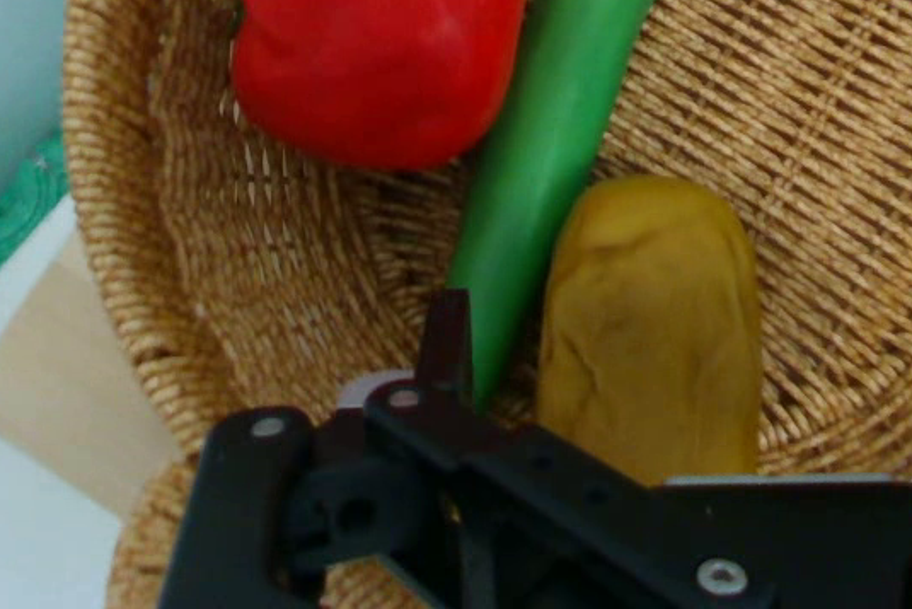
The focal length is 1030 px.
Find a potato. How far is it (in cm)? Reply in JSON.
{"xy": [648, 323], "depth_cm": 21.0}
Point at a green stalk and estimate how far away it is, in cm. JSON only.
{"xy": [580, 65], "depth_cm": 25.2}
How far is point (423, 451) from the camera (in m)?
0.124
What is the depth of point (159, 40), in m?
0.229
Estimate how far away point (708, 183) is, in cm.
27.0
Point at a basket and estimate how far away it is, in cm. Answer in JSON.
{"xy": [900, 46], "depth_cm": 27.7}
